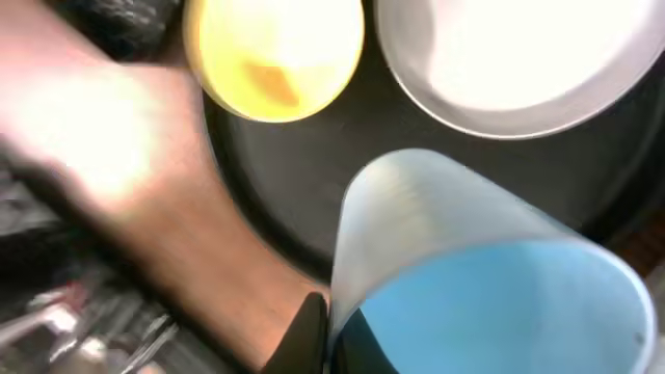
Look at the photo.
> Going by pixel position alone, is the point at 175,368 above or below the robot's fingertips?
below
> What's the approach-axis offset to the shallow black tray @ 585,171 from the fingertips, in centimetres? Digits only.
16.6
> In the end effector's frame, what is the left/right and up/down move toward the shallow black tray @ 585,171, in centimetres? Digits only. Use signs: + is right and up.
+19.5, -2.5
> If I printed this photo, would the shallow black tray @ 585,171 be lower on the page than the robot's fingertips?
no
